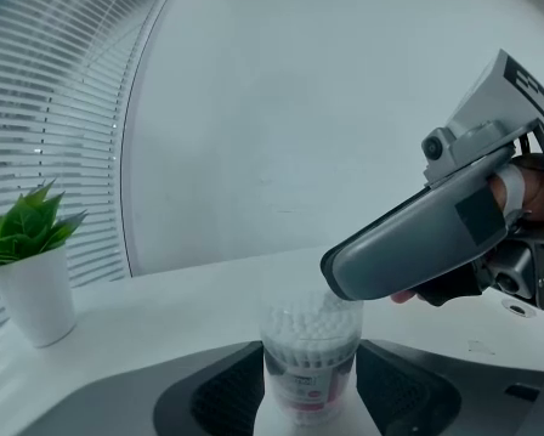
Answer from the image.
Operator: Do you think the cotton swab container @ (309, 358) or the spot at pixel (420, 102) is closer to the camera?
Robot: cotton swab container @ (309, 358)
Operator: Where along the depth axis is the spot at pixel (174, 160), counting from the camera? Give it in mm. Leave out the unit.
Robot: 610
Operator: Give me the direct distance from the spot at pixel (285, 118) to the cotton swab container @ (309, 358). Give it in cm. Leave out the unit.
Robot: 73.2
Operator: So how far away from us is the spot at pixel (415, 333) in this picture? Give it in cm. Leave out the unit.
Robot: 13.8
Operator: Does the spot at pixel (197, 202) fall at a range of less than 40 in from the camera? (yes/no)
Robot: Yes
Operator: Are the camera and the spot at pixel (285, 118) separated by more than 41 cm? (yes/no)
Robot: Yes
